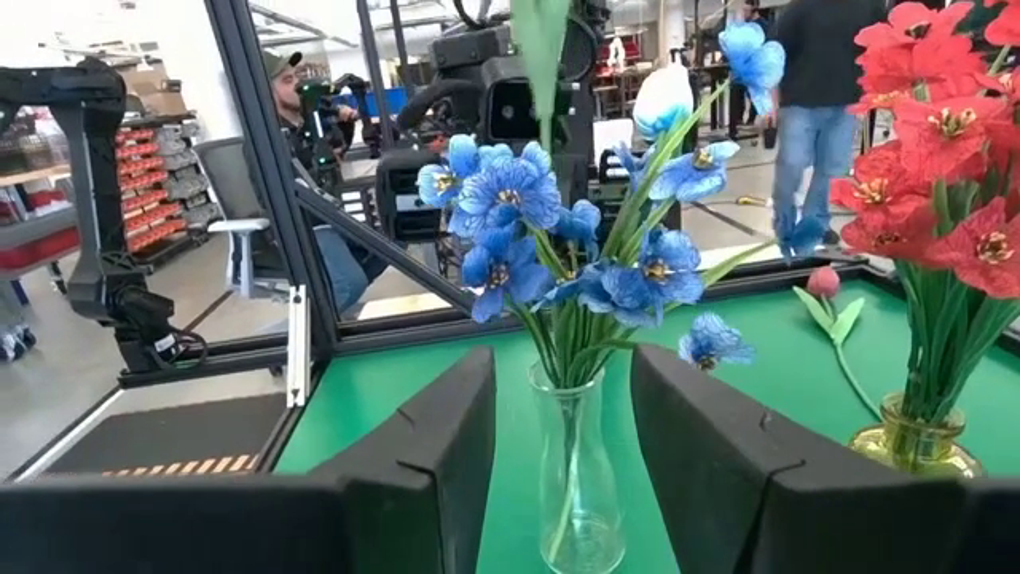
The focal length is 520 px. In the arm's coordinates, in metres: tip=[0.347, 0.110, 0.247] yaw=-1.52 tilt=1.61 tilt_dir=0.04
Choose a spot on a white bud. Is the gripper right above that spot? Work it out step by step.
White bud: at (662, 96)
Going straight down, the gripper lands: below the picture
Gap right in the picture ≈ 0.088 m
Gap up in the picture ≈ 0.220 m
Picture right, in the arm's axes = (cos(yaw), sin(yaw)) = (cos(-1.52), sin(-1.52)) = (0.051, -0.999)
Picture up, in the arm's axes = (-sin(yaw), cos(yaw)) = (0.999, 0.051)
Move = gap right × picture right + gap up × picture up = 0.088 × (0.051, -0.999) + 0.220 × (0.999, 0.051) = (0.224, -0.077) m
Target = tip + move = (0.347, 0.110) + (0.224, -0.077) = (0.571, 0.033) m
Distance to move = √(0.224² + (-0.077)²) = 0.237 m
Lined up (within 0.02 m)? 0.237 ≥ 0.02, so no
